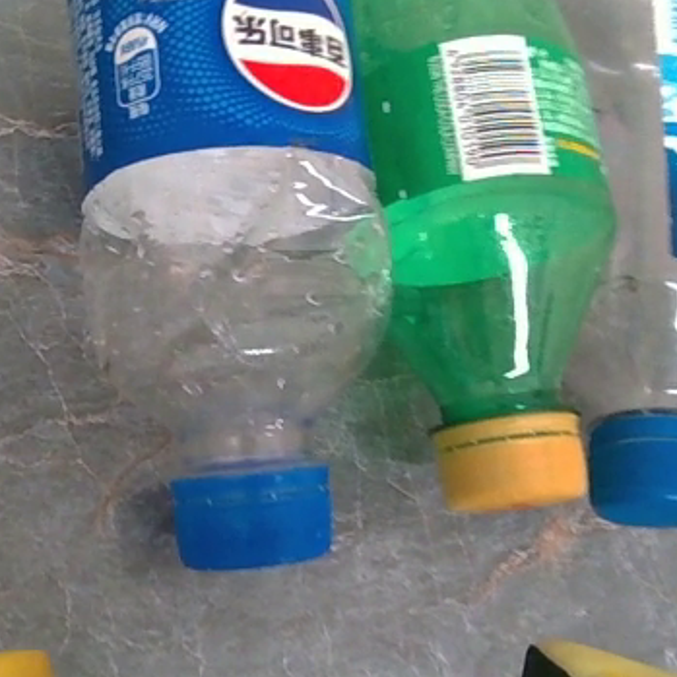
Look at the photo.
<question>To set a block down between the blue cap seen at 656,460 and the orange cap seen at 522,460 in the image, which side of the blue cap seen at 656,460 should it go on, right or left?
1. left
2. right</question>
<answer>1</answer>
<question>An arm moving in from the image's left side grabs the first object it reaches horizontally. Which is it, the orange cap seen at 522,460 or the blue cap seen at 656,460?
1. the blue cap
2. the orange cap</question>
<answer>2</answer>
